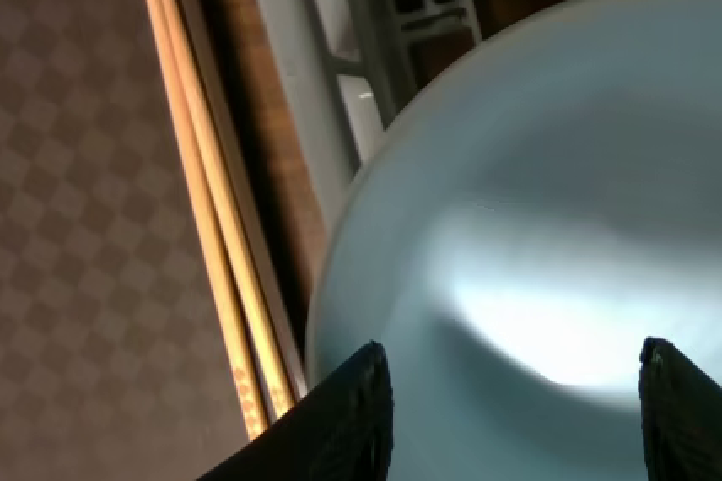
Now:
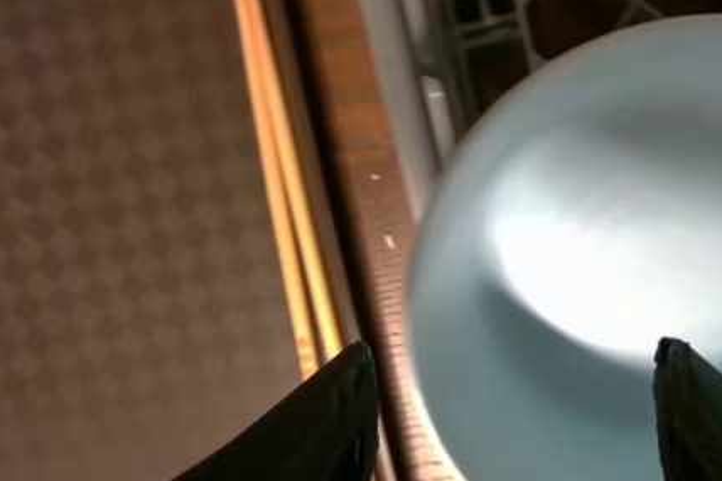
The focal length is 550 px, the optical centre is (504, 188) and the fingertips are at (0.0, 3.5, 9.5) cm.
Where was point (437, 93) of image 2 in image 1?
[365, 94]
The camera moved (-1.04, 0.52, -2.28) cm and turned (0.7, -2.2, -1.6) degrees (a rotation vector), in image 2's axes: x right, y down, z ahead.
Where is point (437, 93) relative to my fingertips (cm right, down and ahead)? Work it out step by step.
Match in image 1: (365, 94)
Lens distortion: small
Corrected for the turn = (365, 94) rotated by (-0.7, 2.2, 1.6) degrees = (390, 98)
Disparity in x = 390 - 437 = -47 px
Pixels from centre = 390 - 504 = -114 px
Depth = (focal length * move right - pixels from centre * move ahead) / disparity = (550 * (-1.04) - (-114) * (-2.28)) / (-47) = (-572 - 259.92) / (-47) = -831.92 / (-47) = 17.7 cm
Right of the camera = (x - centre x) * depth / focal length = (437 - 504) * 17.7 / 550 = -2.2 cm
Down from the camera = (y - centre y) * depth / focal length = (93 - 188) * 17.7 / 550 = -3.1 cm
From the fingertips = (right, down, depth) - fingertips = (-2.2, -3.1, 17.7) - (0.0, 3.5, 9.5) = (-2.2, -6.6, 8.2) cm
Is that point where the fingertips would close? no
